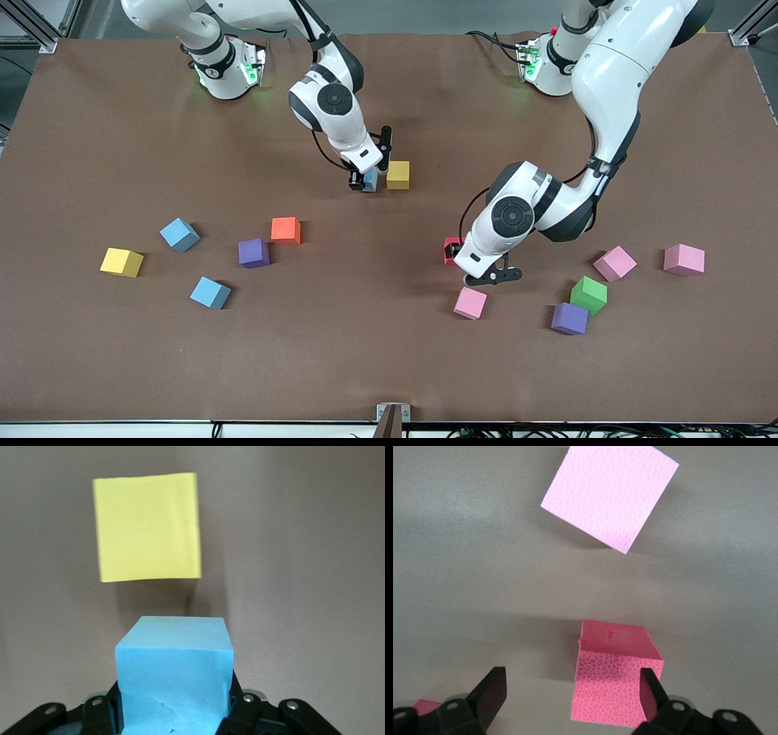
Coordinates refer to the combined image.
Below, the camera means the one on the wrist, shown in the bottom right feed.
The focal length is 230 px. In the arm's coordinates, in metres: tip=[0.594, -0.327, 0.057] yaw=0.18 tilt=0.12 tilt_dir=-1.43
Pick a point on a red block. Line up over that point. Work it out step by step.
Red block: at (615, 684)
Spot straight below the gripper: (573, 679)
Offset right in the image ~ 0.031 m
Offset up in the image ~ -0.005 m
Image right, in the arm's axes = (cos(yaw), sin(yaw)) = (cos(0.18), sin(0.18)) = (0.984, 0.179)
Image up, in the arm's axes = (-sin(yaw), cos(yaw)) = (-0.179, 0.984)
Move = offset right * image right + offset up * image up = 0.031 * (0.984, 0.179) + (-0.005) * (-0.179, 0.984) = (0.031, 0.001) m
Target = tip + move = (0.594, -0.327) + (0.031, 0.001) = (0.625, -0.326) m
Distance to move = sqrt(0.031**2 + 0.001**2) = 0.031 m
Lined up to begin with (within 0.02 m)? 0.031 >= 0.02, so no
